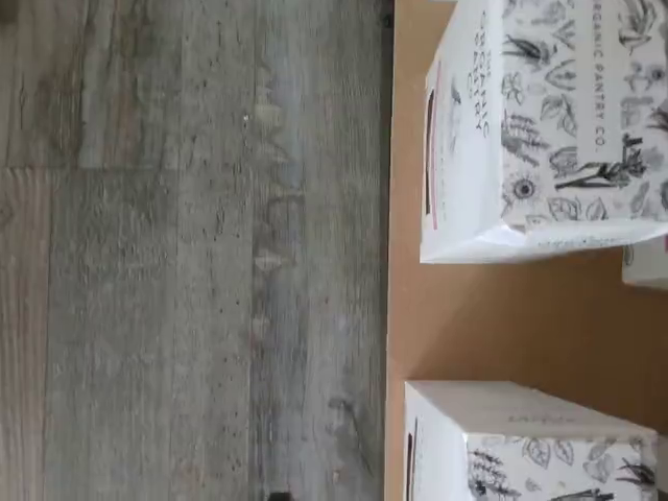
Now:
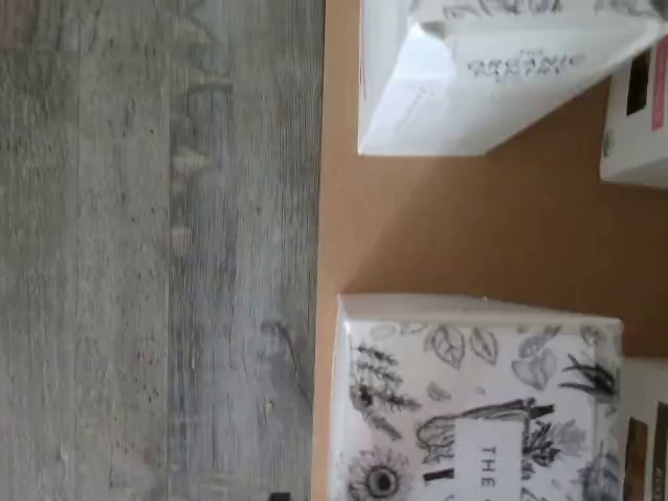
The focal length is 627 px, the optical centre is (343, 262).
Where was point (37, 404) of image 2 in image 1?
[136, 473]
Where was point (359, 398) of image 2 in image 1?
[476, 488]
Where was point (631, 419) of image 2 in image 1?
[658, 490]
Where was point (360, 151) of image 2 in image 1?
[422, 260]
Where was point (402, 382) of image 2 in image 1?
[506, 478]
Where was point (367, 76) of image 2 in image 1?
[440, 216]
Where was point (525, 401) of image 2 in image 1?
[593, 491]
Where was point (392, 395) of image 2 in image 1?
[500, 487]
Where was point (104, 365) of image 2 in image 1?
[195, 438]
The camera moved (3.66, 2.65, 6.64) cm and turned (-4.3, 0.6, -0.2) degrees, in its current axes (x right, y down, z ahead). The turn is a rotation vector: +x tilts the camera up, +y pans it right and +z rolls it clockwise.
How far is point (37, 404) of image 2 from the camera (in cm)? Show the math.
Same point in image 1: (136, 473)
Lens distortion: small
Corrected for the turn = (136, 473) rotated by (4.3, -0.6, 0.2) degrees = (133, 422)
Shift in x = 133 − 37 = 96 px
Pixels from centre = 133 − 343 = -210 px
Depth = (focal length × move right − pixels from centre × move ahead) / shift = (627 × 3.66 − (-210) × 6.64) / 96 = (2294.82 − (-1394.4)) / 96 = 3689.22 / 96 = 38.4 cm
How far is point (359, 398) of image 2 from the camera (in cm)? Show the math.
Same point in image 1: (476, 488)
Lens distortion: small
Corrected for the turn = (476, 488) rotated by (4.3, -0.6, 0.2) degrees = (465, 436)
Shift in x = 465 − 359 = 106 px
Pixels from centre = 465 − 343 = 122 px
Depth = (focal length × move right − pixels from centre × move ahead) / shift = (627 × 3.66 − 122 × 6.64) / 106 = (2294.82 − 810.08) / 106 = 1484.74 / 106 = 14.0 cm
